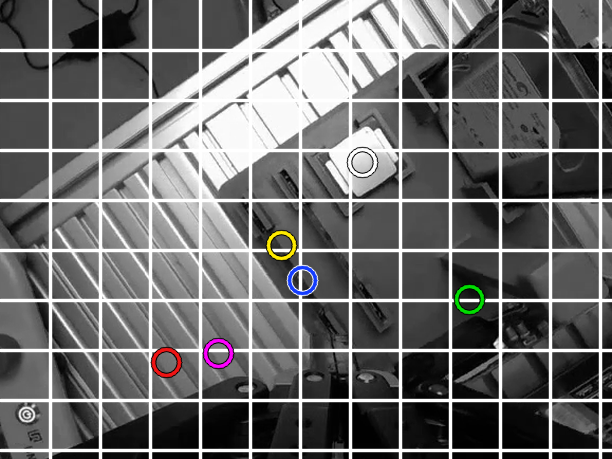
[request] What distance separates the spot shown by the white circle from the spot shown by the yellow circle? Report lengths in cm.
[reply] 8.9 centimetres.
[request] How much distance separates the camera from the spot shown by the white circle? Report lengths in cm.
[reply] 31.1 centimetres.
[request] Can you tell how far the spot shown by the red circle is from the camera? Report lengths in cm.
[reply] 33.7 centimetres.
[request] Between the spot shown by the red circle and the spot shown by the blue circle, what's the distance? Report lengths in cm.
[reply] 13.1 centimetres.
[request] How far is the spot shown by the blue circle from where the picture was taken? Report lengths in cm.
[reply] 32.9 centimetres.
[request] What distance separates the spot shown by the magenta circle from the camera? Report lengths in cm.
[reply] 33.8 centimetres.
